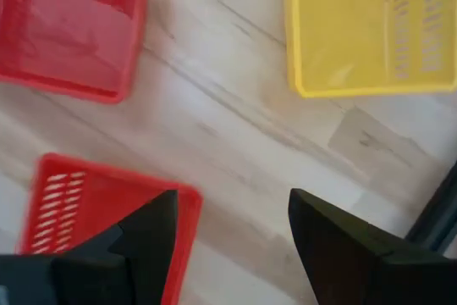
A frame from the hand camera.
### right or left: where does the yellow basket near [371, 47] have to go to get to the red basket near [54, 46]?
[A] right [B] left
B

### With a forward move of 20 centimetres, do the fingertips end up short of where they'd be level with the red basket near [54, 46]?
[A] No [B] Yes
A

